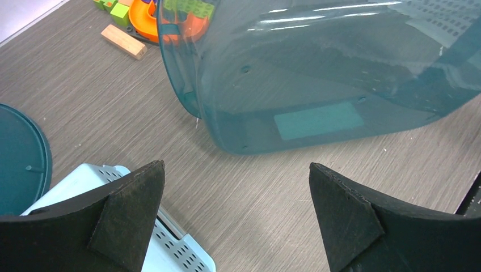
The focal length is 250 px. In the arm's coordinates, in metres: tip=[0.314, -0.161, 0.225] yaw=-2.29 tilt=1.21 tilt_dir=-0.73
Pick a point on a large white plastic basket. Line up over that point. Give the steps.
Large white plastic basket: at (176, 254)
Spot straight below the gripper: (235, 198)
Offset right in the picture ≈ -0.065 m
Offset up in the picture ≈ -0.067 m
Picture right, in the arm's axes = (cos(yaw), sin(yaw)) = (cos(-2.29), sin(-2.29)) = (-0.659, -0.752)
Picture up, in the arm's axes = (-sin(yaw), cos(yaw)) = (0.752, -0.659)
Move = offset right × picture right + offset up × picture up = -0.065 × (-0.659, -0.752) + (-0.067) × (0.752, -0.659) = (-0.008, 0.093) m
New position = tip + move = (0.314, -0.161) + (-0.008, 0.093) = (0.306, -0.068) m
Distance to move = √((-0.008)² + 0.093²) = 0.093 m
Lined up before the move (within 0.02 m)? 0.093 ≥ 0.02, so no
